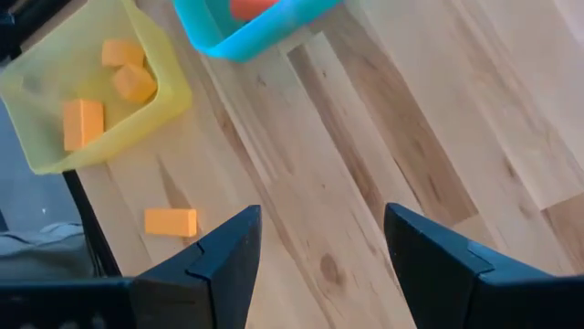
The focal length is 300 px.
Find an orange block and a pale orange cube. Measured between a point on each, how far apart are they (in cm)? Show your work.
Orange block: pixel (169, 222), depth ≈ 34.1 cm
Pale orange cube: pixel (134, 83), depth ≈ 32.9 cm
Difference across the image ≈ 16.1 cm
Depth difference = 34.1 − 32.9 = 1.2 cm
Distance = √(difference across the image² + depth difference²) = √(16.1² + 1.2²) = 16.1 cm
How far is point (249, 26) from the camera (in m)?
0.255
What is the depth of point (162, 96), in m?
0.286
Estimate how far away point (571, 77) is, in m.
0.253
